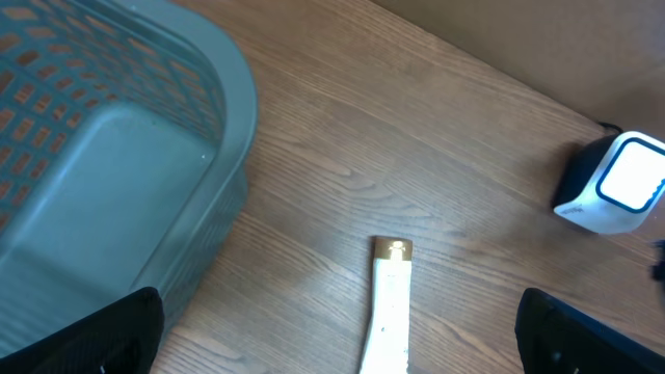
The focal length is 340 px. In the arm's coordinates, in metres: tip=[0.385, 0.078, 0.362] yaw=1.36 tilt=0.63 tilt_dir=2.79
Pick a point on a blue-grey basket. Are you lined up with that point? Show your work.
Blue-grey basket: at (77, 61)
Spot straight below the gripper: (305, 258)
Gap right in the image: about -0.248 m
Gap up in the image: about 0.207 m
Image right, in the arm's axes = (cos(yaw), sin(yaw)) = (cos(1.36), sin(1.36)) = (0.209, 0.978)
Image up, in the arm's axes = (-sin(yaw), cos(yaw)) = (-0.978, 0.209)
Move = gap right * image right + gap up * image up = -0.248 * (0.209, 0.978) + 0.207 * (-0.978, 0.209) = (-0.254, -0.199) m
Goal = tip + move = (0.385, 0.078) + (-0.254, -0.199) = (0.131, -0.121) m
Distance to move = sqrt((-0.254)^2 + (-0.199)^2) = 0.323 m
Lined up (within 0.02 m)? 0.323 >= 0.02, so no
